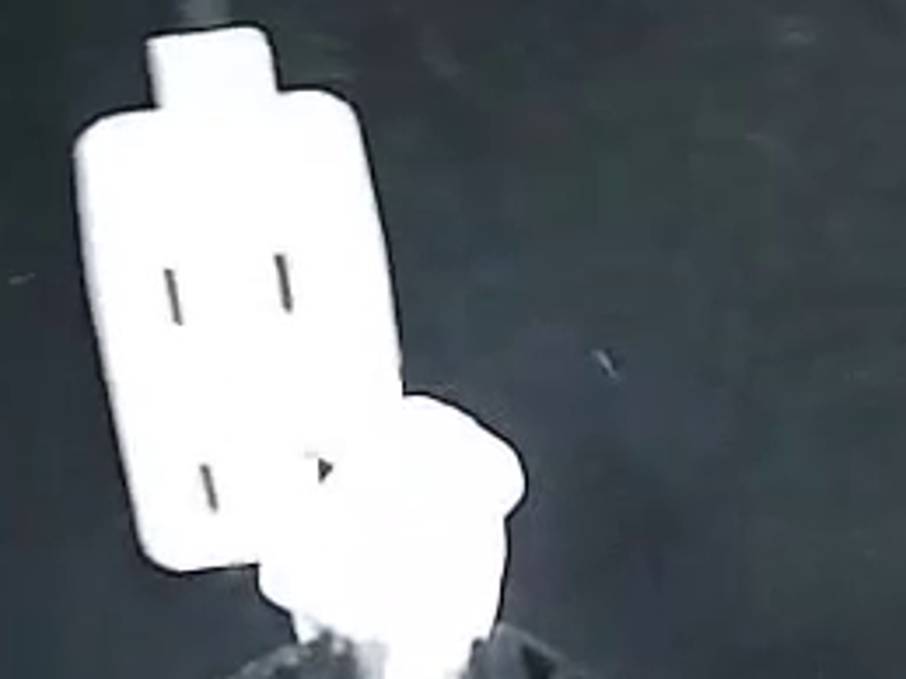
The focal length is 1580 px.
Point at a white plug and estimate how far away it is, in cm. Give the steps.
Location: (229, 222)
Edges: (97, 321), (386, 266)
Apparent size = √((386 - 97)² + (321 - 266)²) = 294 px
Real size ≈ 3.0 cm
Depth = focal length × real size / apparent size = 1580 × 3.0 / 294 = 16.1 cm
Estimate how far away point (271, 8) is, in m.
0.172
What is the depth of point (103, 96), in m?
0.174
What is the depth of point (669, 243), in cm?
18.0
